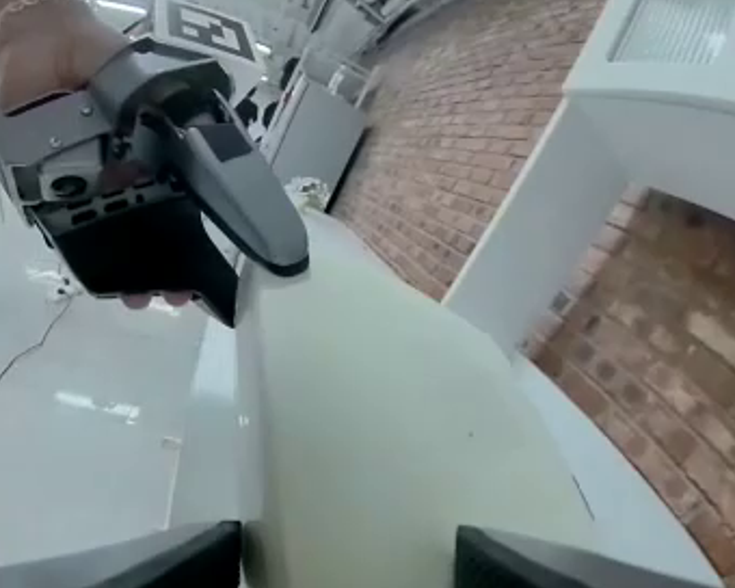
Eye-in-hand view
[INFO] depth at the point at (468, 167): 1191 mm
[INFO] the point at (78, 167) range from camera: 121 mm
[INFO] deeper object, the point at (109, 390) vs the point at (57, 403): the point at (109, 390)
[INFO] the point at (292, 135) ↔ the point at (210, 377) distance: 2299 mm
